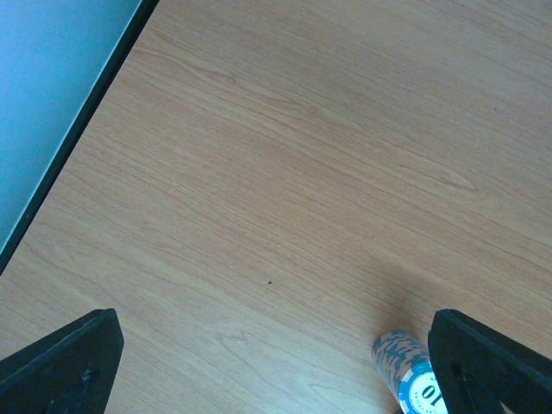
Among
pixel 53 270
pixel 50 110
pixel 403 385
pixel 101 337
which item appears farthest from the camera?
pixel 50 110

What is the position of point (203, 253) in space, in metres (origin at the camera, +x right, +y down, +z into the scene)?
(-0.058, 0.037, 0.283)

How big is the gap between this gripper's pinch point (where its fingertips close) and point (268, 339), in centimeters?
19.2

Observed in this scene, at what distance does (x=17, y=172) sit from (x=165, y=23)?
200 millimetres

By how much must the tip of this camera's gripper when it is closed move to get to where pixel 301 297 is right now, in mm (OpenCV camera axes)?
(23, 38, 179)

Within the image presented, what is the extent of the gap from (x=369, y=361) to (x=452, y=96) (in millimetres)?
228

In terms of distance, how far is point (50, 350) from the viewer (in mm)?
67

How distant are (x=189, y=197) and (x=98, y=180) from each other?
0.083 meters

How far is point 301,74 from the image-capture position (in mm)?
290

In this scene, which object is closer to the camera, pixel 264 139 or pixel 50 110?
pixel 264 139

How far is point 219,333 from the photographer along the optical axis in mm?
276

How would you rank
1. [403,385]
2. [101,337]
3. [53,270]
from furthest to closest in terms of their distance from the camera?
1. [53,270]
2. [403,385]
3. [101,337]

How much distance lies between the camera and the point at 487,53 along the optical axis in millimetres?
280

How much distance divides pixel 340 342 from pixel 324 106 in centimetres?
19.5

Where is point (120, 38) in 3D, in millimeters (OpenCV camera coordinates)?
(-161, -180, 352)

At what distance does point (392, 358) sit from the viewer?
226 millimetres

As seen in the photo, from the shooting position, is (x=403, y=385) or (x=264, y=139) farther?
(x=264, y=139)

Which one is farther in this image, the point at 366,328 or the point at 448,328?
the point at 366,328

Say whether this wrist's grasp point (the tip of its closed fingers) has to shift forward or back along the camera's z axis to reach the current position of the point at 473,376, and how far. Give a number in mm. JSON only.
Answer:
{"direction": "back", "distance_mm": 19}

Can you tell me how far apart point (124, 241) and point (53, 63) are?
17.4cm

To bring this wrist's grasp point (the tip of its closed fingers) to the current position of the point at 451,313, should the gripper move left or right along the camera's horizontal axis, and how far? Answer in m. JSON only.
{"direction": "right", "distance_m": 0.046}

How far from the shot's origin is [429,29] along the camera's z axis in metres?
0.285

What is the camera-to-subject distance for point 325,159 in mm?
282

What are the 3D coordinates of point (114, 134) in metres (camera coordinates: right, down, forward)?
(-0.140, -0.066, 0.296)

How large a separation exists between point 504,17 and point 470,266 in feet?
0.692

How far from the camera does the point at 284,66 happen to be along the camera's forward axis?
0.291m

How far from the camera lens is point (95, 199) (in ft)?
0.959
